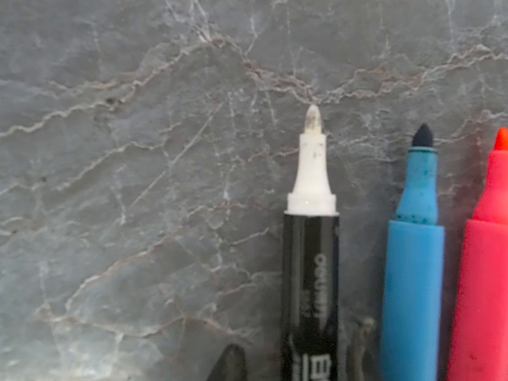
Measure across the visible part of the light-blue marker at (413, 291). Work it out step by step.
True size: about 1.4 cm
Edge pixels: (383, 290), (441, 293)
Size in pixels = sqrt((441 - 383)^2 + (293 - 290)^2) = 58 px
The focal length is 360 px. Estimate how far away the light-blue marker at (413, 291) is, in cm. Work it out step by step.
Distance from the camera = focal length * true size / size in pixels = 360 * 1.4 / 58 = 8.7 cm
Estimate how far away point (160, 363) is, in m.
0.10
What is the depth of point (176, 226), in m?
0.10
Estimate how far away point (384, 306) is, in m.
0.10
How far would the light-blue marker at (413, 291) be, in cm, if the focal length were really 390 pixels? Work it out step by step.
Distance from the camera = focal length * true size / size in pixels = 390 * 1.4 / 58 = 9.4 cm
